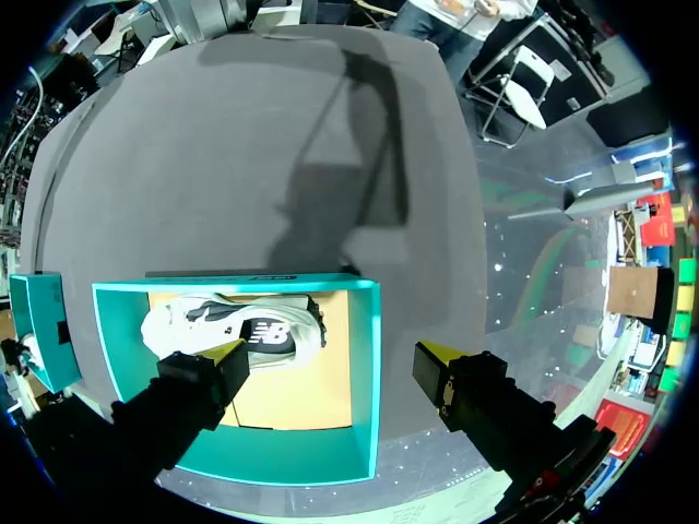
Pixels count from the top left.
Input: Tell me how far into the scene the spot at pixel (454, 295) sits, measured from the camera.
Output: Approx. 15.3 inches
Input: Farther one, the spot at pixel (498, 178) or the spot at pixel (436, 194)?
Output: The spot at pixel (498, 178)
Input: Depth-wise, which is further back, the spot at pixel (188, 262) or the spot at pixel (469, 240)?
Output: The spot at pixel (469, 240)
Input: distance from camera to the spot at pixel (399, 169)?
Output: Approx. 14.6 inches
Input: distance from the spot at pixel (469, 240) to the spot at pixel (436, 194)?
Output: Approx. 4.3 inches
Input: the depth at the spot at pixel (318, 393)?
Output: Approx. 13.6 inches
